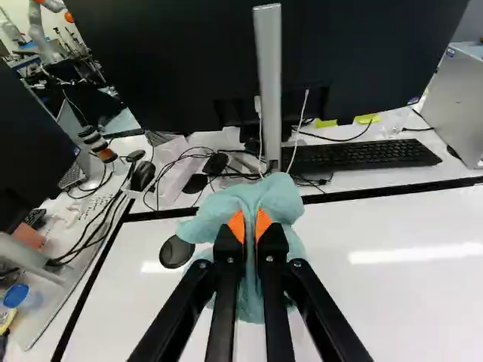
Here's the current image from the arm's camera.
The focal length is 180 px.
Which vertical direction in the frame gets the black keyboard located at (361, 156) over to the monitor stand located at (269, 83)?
up
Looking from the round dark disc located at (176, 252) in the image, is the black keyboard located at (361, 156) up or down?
up
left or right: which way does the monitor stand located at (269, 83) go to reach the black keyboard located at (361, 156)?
right
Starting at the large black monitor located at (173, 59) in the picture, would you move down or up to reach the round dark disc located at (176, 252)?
down
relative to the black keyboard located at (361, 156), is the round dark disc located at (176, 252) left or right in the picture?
left
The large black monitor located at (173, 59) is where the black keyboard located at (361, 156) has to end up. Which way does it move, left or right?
left
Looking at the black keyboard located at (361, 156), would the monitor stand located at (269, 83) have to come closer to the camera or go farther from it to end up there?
farther
